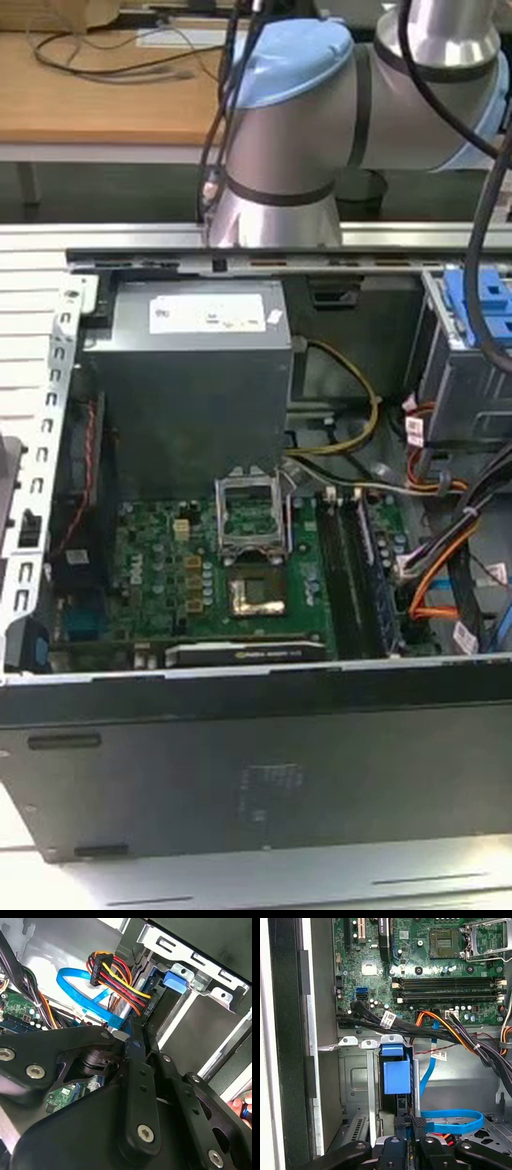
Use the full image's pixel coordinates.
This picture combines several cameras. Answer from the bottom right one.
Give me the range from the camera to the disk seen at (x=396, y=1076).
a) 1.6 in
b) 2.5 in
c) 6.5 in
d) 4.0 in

c)

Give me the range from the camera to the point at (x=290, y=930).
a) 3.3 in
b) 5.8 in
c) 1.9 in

b)

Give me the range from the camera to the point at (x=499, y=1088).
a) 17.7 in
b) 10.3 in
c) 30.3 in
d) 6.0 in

b)

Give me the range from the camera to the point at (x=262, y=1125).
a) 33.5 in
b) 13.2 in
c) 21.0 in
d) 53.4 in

b)

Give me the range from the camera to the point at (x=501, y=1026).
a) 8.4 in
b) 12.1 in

b)

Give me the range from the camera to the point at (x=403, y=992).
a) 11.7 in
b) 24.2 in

a)

